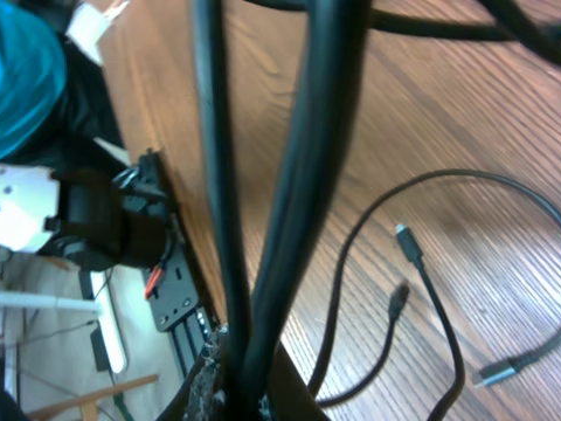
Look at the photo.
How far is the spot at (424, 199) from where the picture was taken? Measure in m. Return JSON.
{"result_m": 0.324}
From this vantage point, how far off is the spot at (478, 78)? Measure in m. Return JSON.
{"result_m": 0.326}
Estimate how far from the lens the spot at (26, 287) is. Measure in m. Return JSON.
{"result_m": 2.139}
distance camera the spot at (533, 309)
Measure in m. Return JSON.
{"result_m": 0.267}
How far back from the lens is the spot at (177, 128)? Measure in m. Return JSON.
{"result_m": 0.536}
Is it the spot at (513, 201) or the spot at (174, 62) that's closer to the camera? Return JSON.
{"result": "spot at (513, 201)"}
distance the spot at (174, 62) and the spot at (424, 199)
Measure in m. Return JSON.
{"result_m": 0.446}
